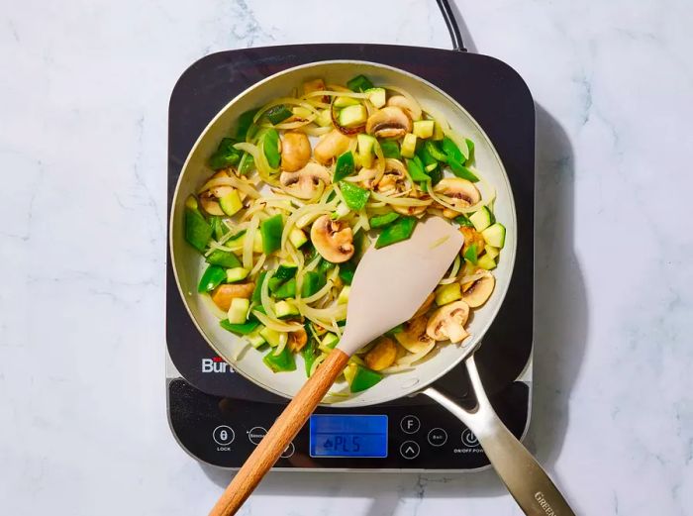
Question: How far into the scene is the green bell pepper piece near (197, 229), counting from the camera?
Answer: About 1009 mm from the camera.

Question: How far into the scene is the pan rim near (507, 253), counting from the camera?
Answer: About 997 mm from the camera.

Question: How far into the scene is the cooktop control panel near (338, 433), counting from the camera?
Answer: About 1077 mm from the camera.

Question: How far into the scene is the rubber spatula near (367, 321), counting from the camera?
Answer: About 986 mm from the camera.

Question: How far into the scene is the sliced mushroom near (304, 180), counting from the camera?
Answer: About 1023 mm from the camera.

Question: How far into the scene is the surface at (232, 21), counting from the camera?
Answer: About 1112 mm from the camera.

